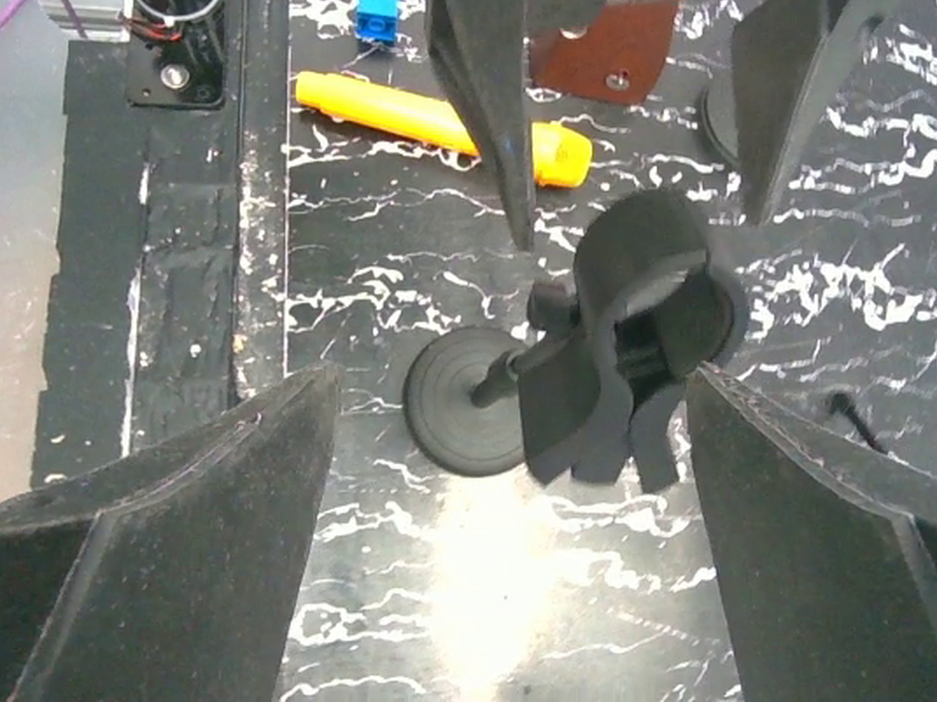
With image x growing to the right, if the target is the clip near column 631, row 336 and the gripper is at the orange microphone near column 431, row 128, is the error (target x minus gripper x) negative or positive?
positive
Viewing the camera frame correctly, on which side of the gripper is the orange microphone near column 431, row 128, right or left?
left
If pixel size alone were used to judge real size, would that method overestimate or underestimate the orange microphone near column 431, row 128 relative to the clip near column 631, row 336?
underestimate
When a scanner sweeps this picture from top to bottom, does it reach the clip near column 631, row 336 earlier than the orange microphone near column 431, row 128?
no
